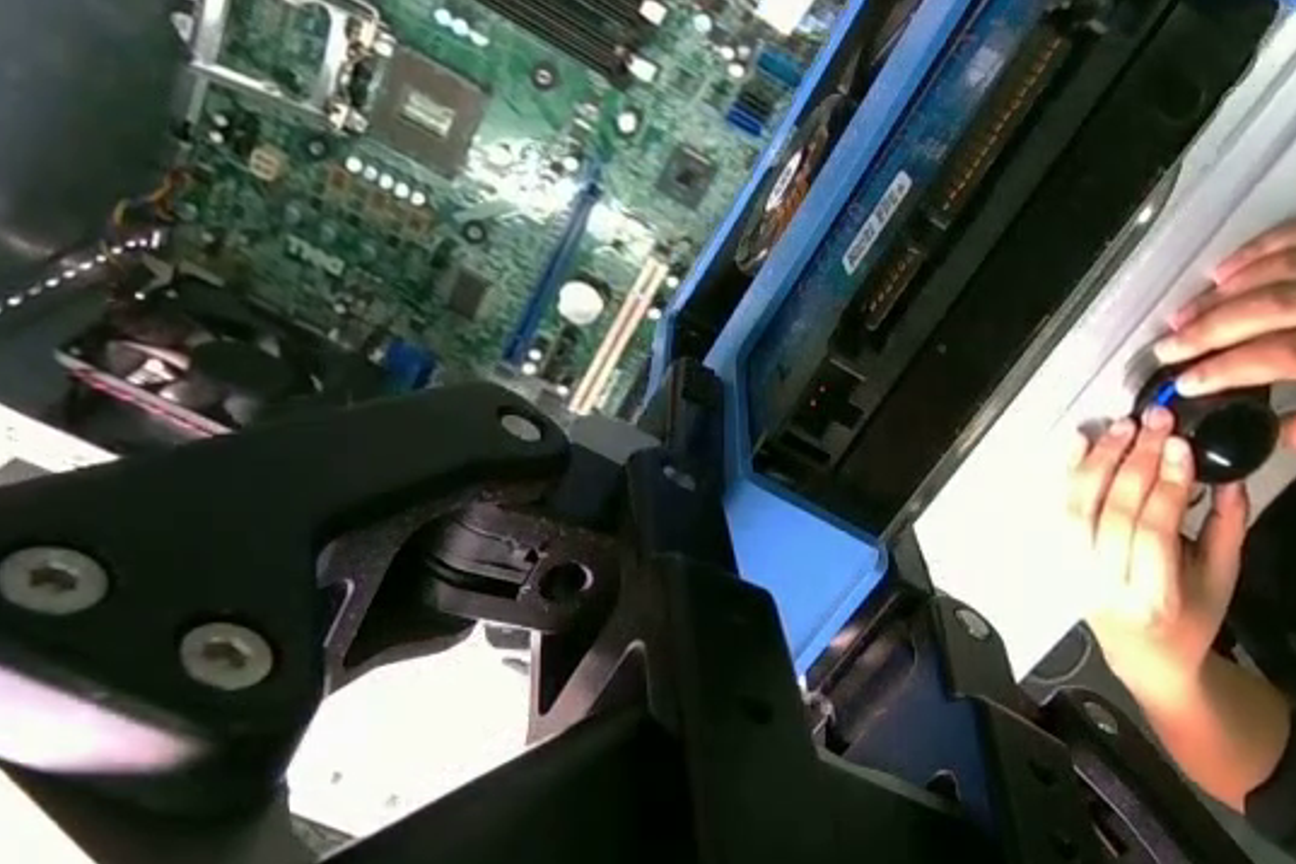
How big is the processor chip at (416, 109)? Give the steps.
Actual size ≈ 4.1 cm
Opposite edges: (379, 95), (474, 132)
Size in pixels = √((474 - 379)² + (132 - 95)²) = 102 px
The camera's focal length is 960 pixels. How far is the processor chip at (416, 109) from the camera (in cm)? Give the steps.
Depth = focal length × actual size / size in pixels = 960 × 4.1 / 102 = 38.6 cm
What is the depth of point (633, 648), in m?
0.096
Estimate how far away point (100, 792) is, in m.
0.064
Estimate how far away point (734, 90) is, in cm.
39.5
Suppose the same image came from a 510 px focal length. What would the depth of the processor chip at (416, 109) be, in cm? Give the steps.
Depth = focal length × actual size / size in pixels = 510 × 4.1 / 102 = 20.5 cm
